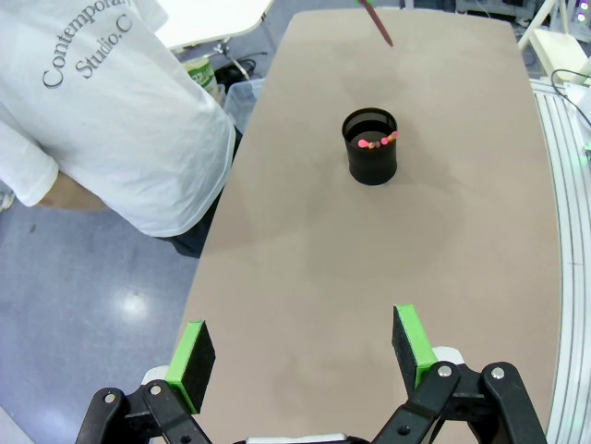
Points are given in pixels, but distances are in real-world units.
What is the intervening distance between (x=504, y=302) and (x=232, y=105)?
6.170 feet

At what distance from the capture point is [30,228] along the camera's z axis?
2.237 meters

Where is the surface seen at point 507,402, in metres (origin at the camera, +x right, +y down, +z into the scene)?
(0.061, 0.050, 0.074)

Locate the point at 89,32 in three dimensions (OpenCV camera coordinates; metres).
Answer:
(-0.352, -0.330, 0.416)

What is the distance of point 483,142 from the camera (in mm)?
529

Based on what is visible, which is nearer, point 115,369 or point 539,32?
point 539,32

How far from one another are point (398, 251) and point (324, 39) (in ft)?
1.852

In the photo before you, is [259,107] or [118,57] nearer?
[118,57]

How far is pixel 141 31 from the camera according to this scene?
514 mm

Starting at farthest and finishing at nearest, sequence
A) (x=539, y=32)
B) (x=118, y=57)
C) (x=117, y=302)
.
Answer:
(x=117, y=302), (x=539, y=32), (x=118, y=57)

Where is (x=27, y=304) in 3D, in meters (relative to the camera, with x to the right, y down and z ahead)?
(-2.066, 0.577, 1.911)

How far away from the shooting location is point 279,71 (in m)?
0.720

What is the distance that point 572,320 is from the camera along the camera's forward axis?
477mm

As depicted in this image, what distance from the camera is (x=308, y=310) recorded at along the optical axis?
0.491 meters

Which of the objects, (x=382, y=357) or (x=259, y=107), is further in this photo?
(x=259, y=107)

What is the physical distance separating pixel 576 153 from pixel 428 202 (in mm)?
500

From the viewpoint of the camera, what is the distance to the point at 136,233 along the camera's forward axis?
1858 mm

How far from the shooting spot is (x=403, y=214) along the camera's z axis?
0.515 m

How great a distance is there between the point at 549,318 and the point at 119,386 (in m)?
1.884

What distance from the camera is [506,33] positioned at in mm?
621

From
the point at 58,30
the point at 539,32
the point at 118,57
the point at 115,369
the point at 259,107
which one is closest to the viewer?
the point at 58,30

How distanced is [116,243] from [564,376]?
7.131ft

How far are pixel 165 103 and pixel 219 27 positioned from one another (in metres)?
0.472
